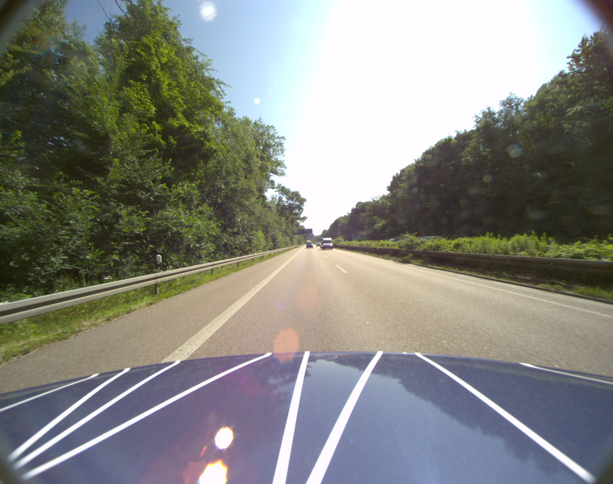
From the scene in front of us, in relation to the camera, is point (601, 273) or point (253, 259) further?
point (253, 259)

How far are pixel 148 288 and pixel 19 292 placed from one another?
7.81ft

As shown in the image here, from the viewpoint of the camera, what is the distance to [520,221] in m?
24.3

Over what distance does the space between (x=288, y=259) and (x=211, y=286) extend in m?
13.4

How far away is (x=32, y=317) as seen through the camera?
3.72 meters

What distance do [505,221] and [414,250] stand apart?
67.4ft

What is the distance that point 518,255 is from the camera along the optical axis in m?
7.88

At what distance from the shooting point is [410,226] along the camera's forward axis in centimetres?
4860

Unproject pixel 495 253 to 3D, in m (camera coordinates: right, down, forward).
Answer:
(7.28, 0.36, 8.34)

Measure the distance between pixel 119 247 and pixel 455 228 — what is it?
4243 cm

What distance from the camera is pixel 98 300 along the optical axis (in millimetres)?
4865

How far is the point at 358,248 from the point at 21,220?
30247 millimetres

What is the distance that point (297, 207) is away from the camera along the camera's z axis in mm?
74557

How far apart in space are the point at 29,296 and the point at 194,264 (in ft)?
24.0

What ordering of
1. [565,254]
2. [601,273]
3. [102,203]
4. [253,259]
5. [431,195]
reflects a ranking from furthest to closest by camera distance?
[431,195]
[253,259]
[102,203]
[565,254]
[601,273]

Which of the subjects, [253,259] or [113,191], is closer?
[113,191]

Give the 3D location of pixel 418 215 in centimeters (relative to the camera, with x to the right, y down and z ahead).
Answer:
(2278, -596, 4442)

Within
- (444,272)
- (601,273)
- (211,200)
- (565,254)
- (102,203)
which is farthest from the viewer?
(211,200)

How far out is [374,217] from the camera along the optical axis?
79.8m

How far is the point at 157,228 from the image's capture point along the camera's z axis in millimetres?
8265

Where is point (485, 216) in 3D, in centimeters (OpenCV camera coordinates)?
(2405, -380, 2916)

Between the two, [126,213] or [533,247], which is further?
[533,247]

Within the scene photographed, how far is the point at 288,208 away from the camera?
76196 mm
